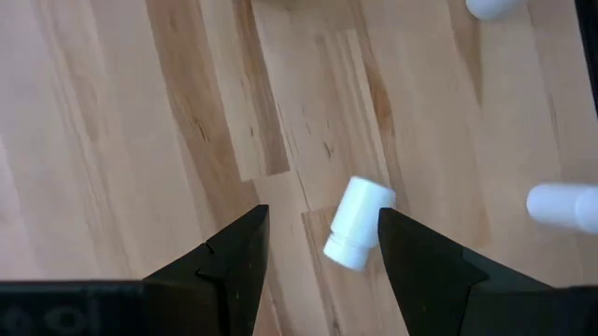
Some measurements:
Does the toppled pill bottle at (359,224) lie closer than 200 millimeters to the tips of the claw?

Yes.

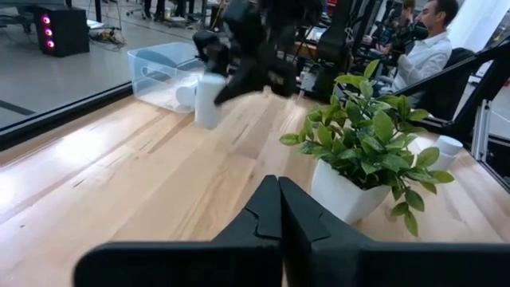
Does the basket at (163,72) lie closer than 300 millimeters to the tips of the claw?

No.

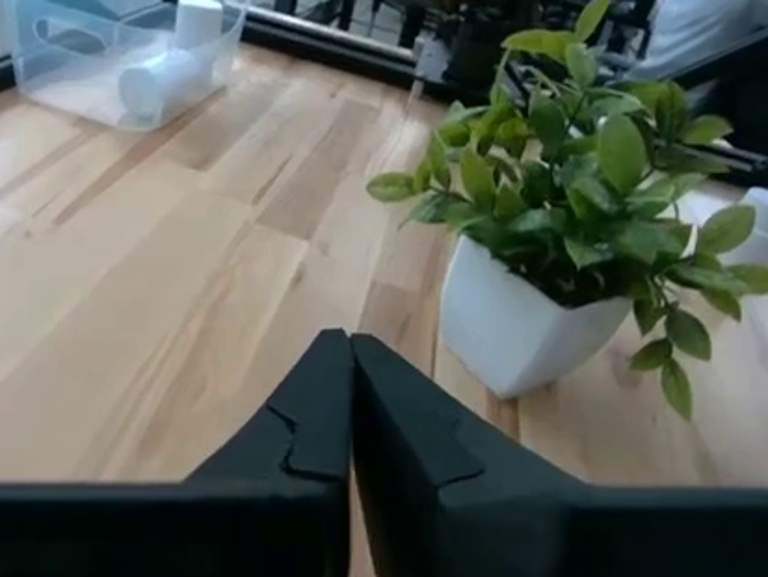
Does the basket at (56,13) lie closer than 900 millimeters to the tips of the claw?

Yes.

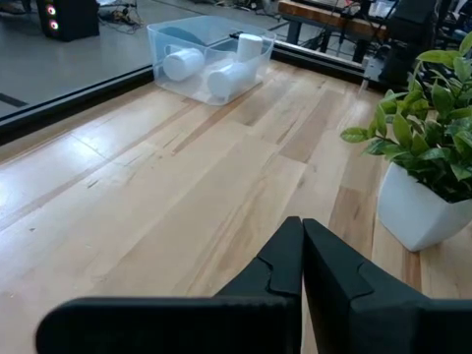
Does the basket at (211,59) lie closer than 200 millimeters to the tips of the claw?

No.

